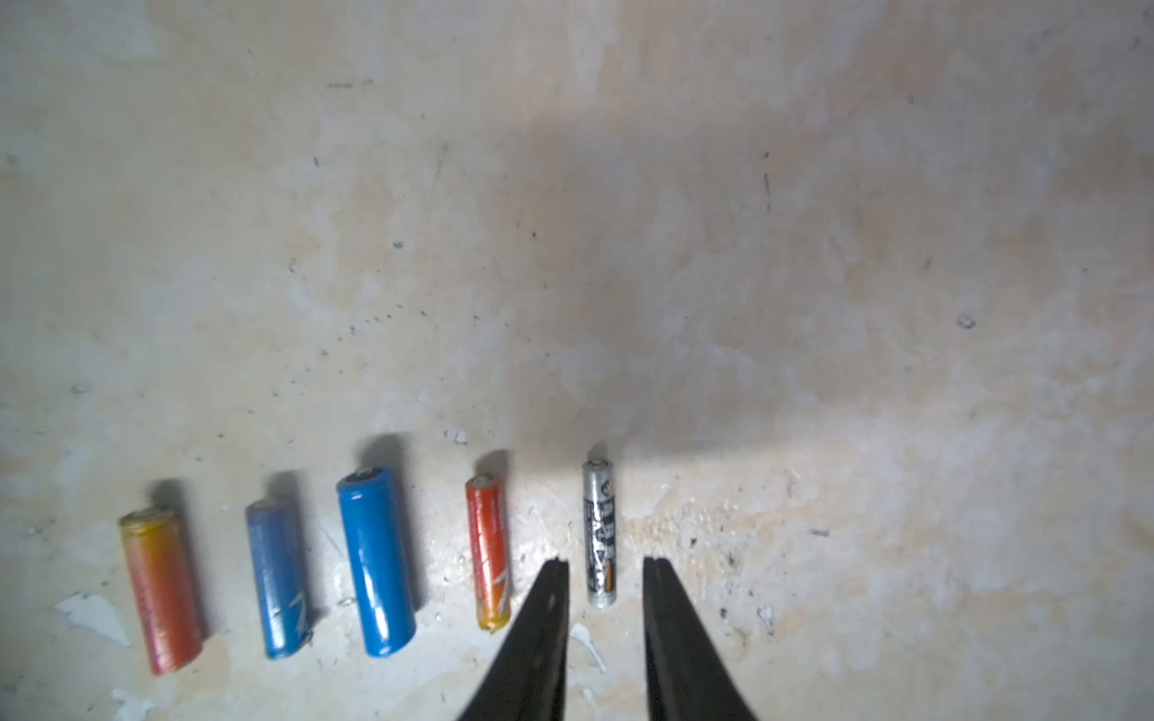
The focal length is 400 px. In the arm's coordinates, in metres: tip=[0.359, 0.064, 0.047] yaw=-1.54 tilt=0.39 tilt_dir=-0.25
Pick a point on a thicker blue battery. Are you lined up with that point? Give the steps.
Thicker blue battery: at (366, 491)
Going straight down, the gripper lands at: (577, 515)
Error right in the picture: about -0.059 m
Error up in the picture: about 0.015 m
Picture right, in the arm's axes = (cos(yaw), sin(yaw)) = (cos(-1.54), sin(-1.54)) = (0.031, -1.000)
Picture up, in the arm's axes = (-sin(yaw), cos(yaw)) = (1.000, 0.031)
Move = error right * picture right + error up * picture up = -0.059 * (0.031, -1.000) + 0.015 * (1.000, 0.031) = (0.013, 0.059) m
Target = tip + move = (0.359, 0.064) + (0.013, 0.059) = (0.372, 0.123) m
Distance to move = sqrt(0.013^2 + 0.059^2) = 0.060 m
Lined up (within 0.02 m)? 0.060 >= 0.02, so no
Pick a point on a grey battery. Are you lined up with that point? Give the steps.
Grey battery: at (598, 469)
Going straight down, the gripper lands at: (577, 515)
Error right in the picture: about 0.006 m
Error up in the picture: about 0.015 m
Picture right, in the arm's axes = (cos(yaw), sin(yaw)) = (cos(-1.54), sin(-1.54)) = (0.031, -1.000)
Picture up, in the arm's axes = (-sin(yaw), cos(yaw)) = (1.000, 0.031)
Move = error right * picture right + error up * picture up = 0.006 * (0.031, -1.000) + 0.015 * (1.000, 0.031) = (0.015, -0.006) m
Target = tip + move = (0.359, 0.064) + (0.015, -0.006) = (0.374, 0.058) m
Distance to move = sqrt(0.015^2 + (-0.006)^2) = 0.016 m
Lined up (within 0.02 m)? 0.016 < 0.02, so yes
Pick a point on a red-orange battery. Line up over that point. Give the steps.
Red-orange battery: at (150, 529)
Going straight down, the gripper lands at: (577, 515)
Error right in the picture: about -0.115 m
Error up in the picture: about 0.007 m (measured parallel to the ground, though from here the point appears below the landing spot)
Picture right, in the arm's axes = (cos(yaw), sin(yaw)) = (cos(-1.54), sin(-1.54)) = (0.031, -1.000)
Picture up, in the arm's axes = (-sin(yaw), cos(yaw)) = (1.000, 0.031)
Move = error right * picture right + error up * picture up = -0.115 * (0.031, -1.000) + 0.007 * (1.000, 0.031) = (0.003, 0.115) m
Target = tip + move = (0.359, 0.064) + (0.003, 0.115) = (0.362, 0.179) m
Distance to move = sqrt(0.003^2 + 0.115^2) = 0.115 m
Already lined up (within 0.02 m)? 0.115 >= 0.02, so no
